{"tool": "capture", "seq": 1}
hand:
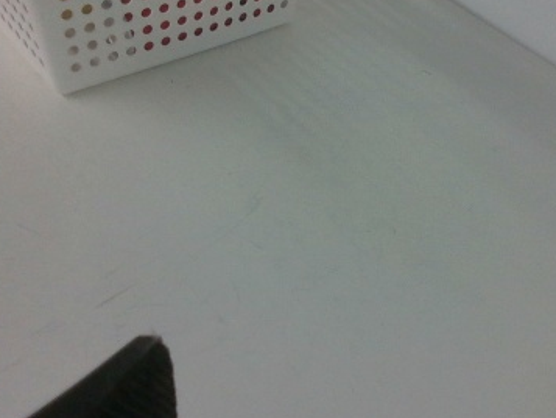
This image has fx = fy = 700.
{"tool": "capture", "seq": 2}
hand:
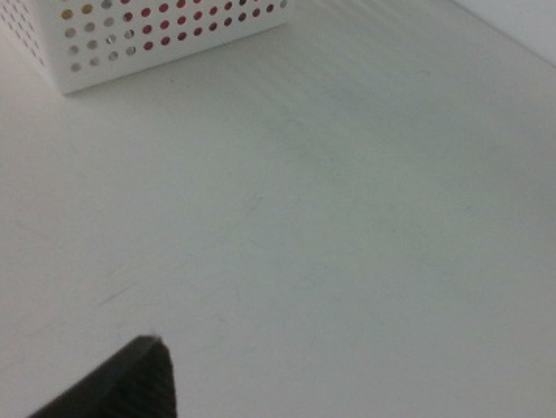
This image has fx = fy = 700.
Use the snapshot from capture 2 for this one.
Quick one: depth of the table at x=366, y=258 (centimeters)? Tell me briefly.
About 49.4cm from the camera.
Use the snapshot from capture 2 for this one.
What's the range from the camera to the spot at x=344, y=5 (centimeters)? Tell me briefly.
Maybe 73.9cm.
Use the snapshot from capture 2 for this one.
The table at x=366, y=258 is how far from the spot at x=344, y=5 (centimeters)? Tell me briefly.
Around 35.0cm, point to point.
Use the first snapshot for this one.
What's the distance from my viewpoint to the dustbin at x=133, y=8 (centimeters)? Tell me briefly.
Looks like 57.9cm.
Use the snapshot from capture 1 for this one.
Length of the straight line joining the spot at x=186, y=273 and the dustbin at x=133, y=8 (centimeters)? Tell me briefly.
Straight line: 23.3cm.
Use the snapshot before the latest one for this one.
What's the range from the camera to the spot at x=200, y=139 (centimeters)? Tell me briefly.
The depth is 57.7cm.
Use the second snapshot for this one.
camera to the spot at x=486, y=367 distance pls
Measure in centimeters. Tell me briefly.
Around 43.3cm.
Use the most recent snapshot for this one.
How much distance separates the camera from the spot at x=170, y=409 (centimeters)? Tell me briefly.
The camera is 11.9cm from the spot at x=170, y=409.
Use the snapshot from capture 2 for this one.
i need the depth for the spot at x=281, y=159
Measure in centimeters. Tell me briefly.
It's roughly 56.3cm from the lens.
